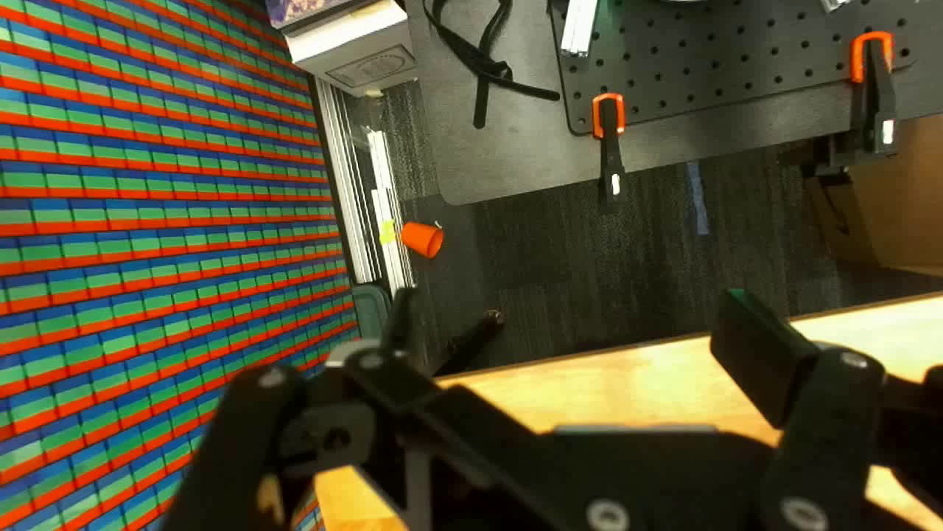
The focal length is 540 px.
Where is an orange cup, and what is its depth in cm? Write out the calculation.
Position in the image: (422, 240)
Edges: (403, 228), (441, 246)
Span in the image = sqrt((441 - 403)^2 + (246 - 228)^2) = 42 px
Actual span ≈ 10.9 cm
Distance from the camera = focal length * actual span / span in the image = 540 * 10.9 / 42 = 140.1 cm
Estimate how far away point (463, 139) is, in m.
0.577
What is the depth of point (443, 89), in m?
0.576
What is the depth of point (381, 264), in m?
1.419
